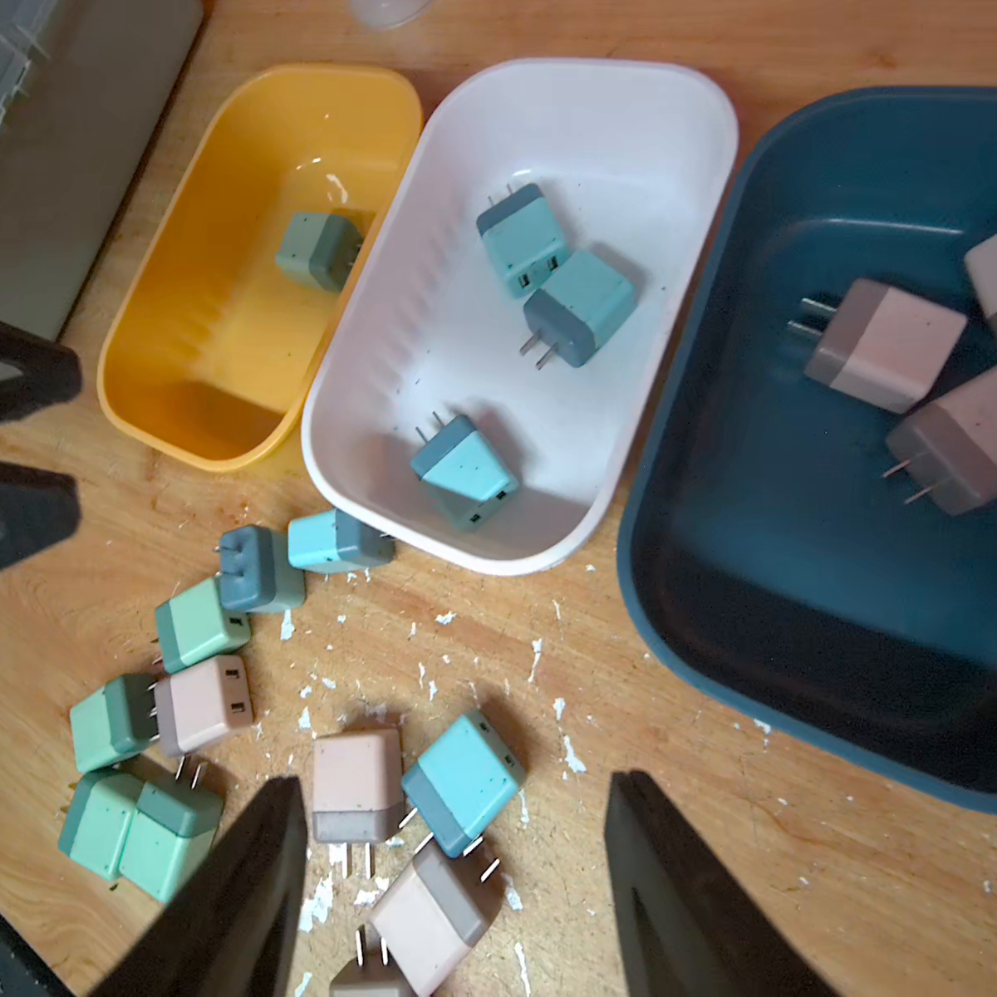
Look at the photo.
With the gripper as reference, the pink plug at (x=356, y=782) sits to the left.
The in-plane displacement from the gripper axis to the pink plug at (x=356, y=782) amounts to 5.0 centimetres to the left and 15.6 centimetres down.
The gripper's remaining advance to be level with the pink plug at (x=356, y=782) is 12.2 centimetres.
